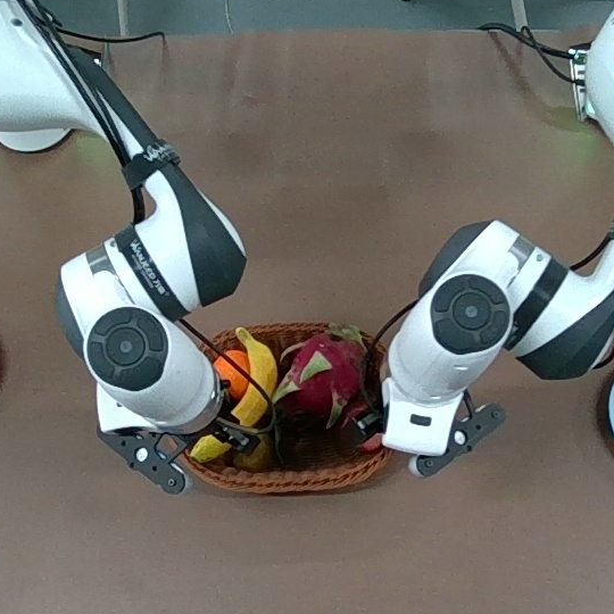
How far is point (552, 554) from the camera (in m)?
1.041
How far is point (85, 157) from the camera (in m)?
1.287
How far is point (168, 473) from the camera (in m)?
0.784
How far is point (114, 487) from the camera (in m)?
1.085
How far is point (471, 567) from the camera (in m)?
1.038
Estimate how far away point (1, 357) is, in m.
1.160
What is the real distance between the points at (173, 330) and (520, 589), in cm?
64.5
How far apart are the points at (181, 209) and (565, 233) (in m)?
0.755
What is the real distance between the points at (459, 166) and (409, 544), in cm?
64.1
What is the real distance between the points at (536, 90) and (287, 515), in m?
0.863
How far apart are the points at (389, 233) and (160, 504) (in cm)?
56.0
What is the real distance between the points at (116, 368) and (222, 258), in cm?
14.1
